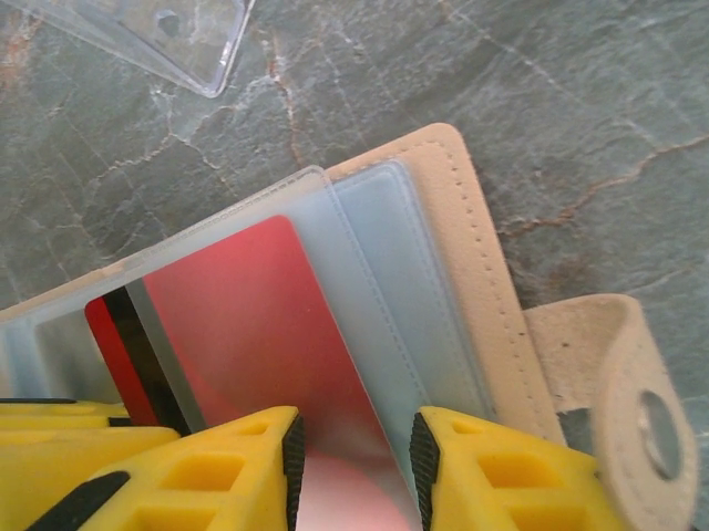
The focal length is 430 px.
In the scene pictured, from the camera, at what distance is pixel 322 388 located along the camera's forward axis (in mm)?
94

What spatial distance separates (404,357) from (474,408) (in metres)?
0.018

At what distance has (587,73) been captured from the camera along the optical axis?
0.262 feet

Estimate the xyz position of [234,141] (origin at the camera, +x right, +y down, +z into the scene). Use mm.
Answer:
(-30, -29, 104)

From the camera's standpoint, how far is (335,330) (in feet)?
0.302

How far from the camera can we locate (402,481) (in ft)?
0.306

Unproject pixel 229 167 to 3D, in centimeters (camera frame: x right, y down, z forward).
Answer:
(-3.2, -2.3, 10.6)

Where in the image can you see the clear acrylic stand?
(188, 44)

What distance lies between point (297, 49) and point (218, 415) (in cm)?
8.6

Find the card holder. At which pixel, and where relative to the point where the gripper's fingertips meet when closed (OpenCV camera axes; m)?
(472, 243), offset (0.023, -0.039, -0.005)

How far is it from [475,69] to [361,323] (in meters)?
0.057

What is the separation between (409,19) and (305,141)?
0.033m

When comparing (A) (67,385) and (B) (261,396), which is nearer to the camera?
(B) (261,396)

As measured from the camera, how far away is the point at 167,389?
0.335 feet

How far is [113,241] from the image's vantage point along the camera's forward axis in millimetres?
119

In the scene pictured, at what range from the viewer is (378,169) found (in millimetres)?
92

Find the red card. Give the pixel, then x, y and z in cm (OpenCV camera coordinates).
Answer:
(244,322), at (-2.6, 1.4, 9.6)

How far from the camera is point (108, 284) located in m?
0.120

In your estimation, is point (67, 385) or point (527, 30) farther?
point (67, 385)

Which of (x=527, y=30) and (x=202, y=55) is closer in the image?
(x=527, y=30)
